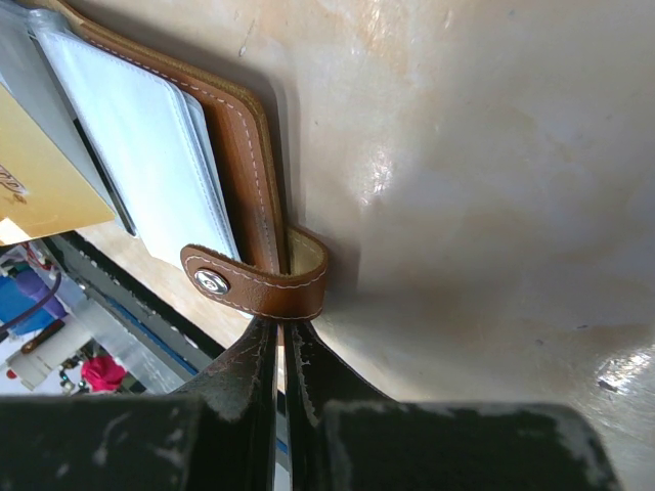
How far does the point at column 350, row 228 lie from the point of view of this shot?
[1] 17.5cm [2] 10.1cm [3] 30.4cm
2
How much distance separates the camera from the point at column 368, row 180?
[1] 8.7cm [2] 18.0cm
1
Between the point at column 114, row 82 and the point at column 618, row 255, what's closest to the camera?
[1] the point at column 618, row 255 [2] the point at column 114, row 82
1
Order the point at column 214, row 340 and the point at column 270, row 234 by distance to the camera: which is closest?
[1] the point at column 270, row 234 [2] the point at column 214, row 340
1
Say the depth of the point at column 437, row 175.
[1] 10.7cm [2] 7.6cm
2
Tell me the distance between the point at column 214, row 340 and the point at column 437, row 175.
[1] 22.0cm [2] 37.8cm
1
